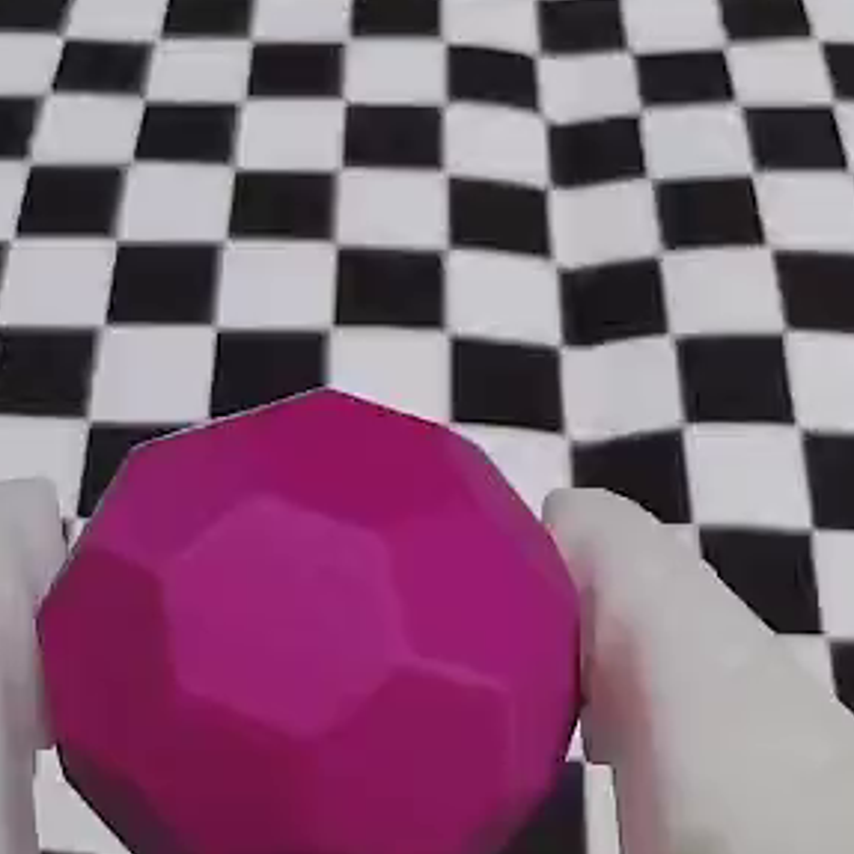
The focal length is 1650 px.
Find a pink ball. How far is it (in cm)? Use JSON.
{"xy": [307, 617], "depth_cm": 9.8}
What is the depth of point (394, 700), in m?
0.096
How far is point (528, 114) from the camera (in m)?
0.327
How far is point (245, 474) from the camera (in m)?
0.106
